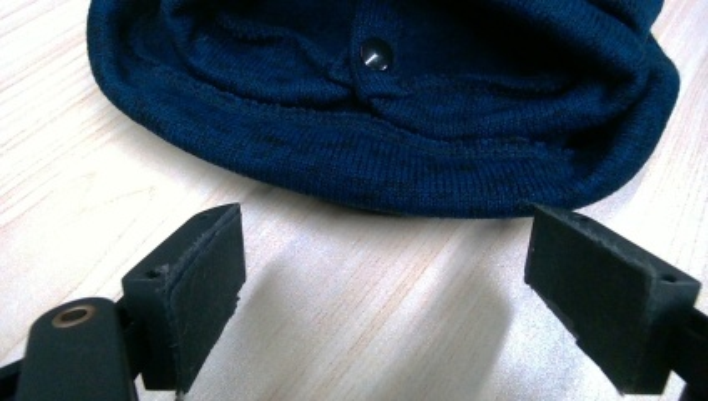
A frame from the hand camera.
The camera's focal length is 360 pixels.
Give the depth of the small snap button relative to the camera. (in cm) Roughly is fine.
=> 13
